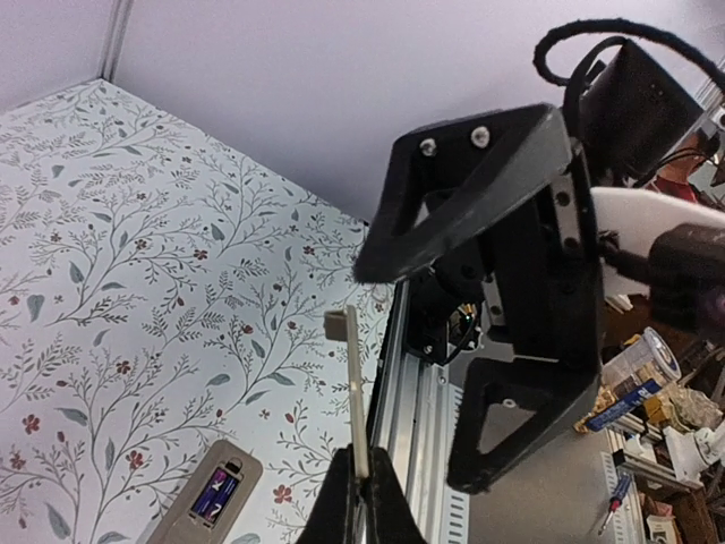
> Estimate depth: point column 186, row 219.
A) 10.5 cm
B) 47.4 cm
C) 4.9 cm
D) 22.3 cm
B) 47.4 cm
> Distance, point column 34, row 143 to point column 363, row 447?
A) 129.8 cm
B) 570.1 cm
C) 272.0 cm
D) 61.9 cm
D) 61.9 cm
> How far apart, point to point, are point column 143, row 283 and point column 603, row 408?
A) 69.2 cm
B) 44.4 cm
A) 69.2 cm
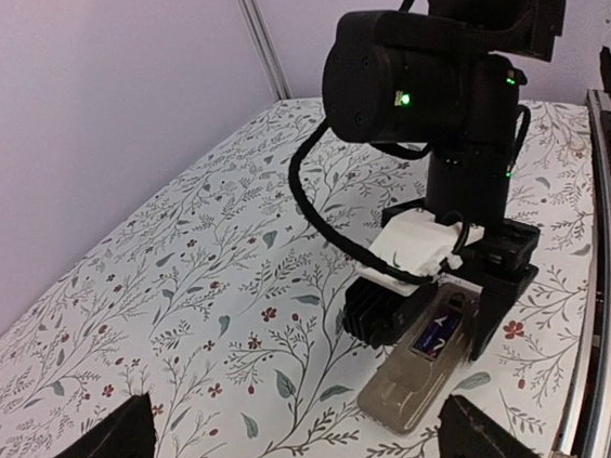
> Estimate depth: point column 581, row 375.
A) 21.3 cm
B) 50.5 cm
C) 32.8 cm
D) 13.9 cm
A) 21.3 cm
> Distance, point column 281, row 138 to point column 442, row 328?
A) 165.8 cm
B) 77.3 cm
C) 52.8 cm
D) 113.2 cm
C) 52.8 cm
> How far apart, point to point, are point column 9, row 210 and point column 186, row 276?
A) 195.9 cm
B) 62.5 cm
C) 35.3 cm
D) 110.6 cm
C) 35.3 cm
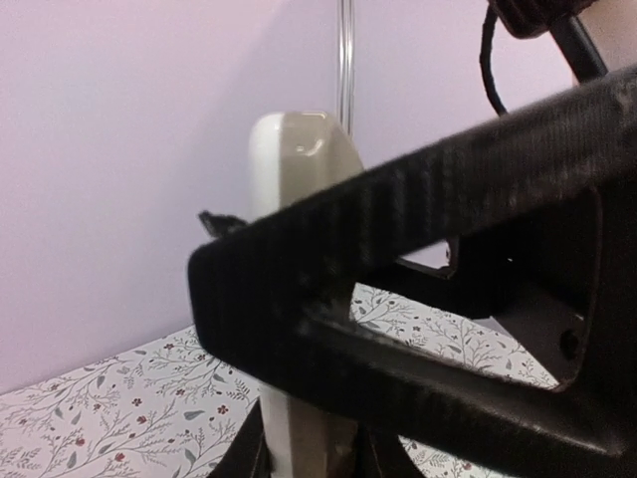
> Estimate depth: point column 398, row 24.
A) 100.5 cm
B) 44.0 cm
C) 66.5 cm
C) 66.5 cm
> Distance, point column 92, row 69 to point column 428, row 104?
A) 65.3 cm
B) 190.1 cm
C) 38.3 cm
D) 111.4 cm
A) 65.3 cm
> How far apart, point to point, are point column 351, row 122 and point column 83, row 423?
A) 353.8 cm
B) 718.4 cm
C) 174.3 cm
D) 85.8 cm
D) 85.8 cm
